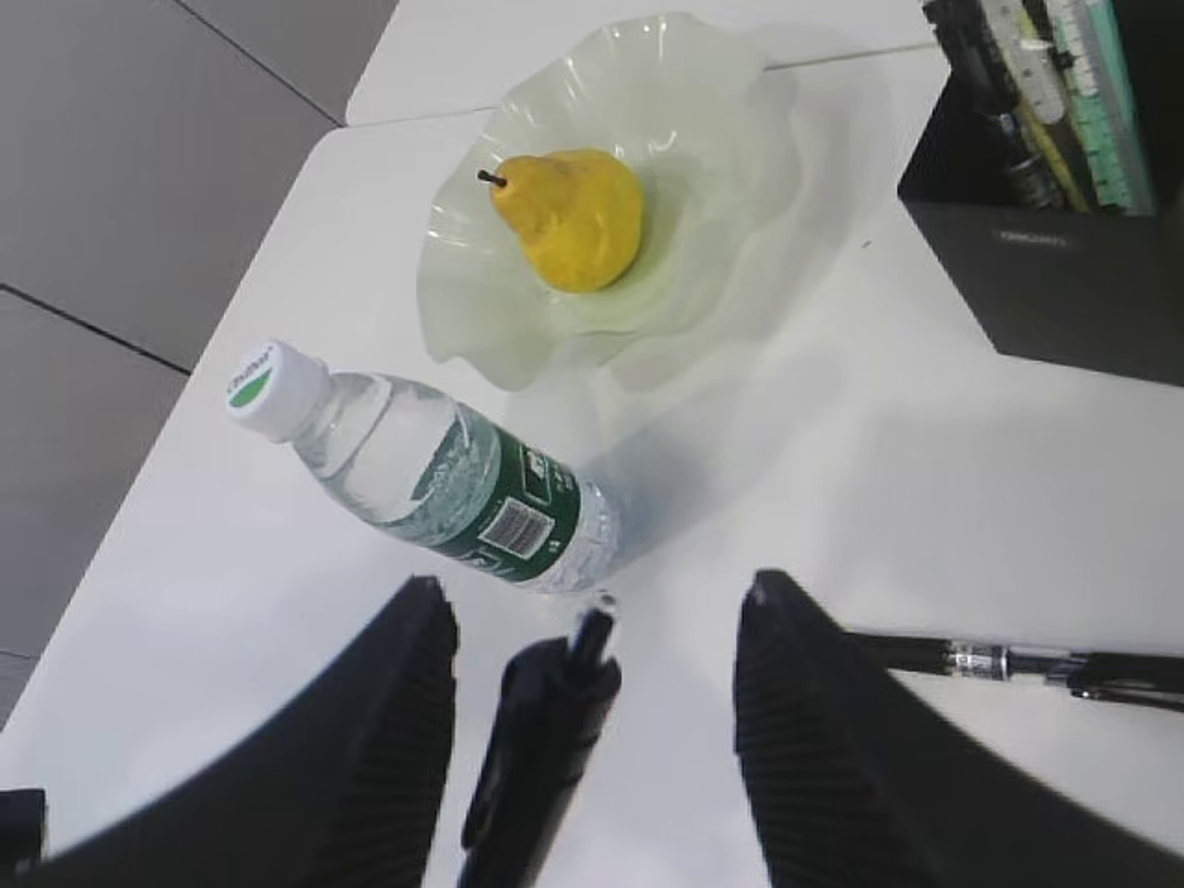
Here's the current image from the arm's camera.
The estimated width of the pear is 7 centimetres.
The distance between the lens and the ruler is 27 centimetres.
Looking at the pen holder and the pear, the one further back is the pear.
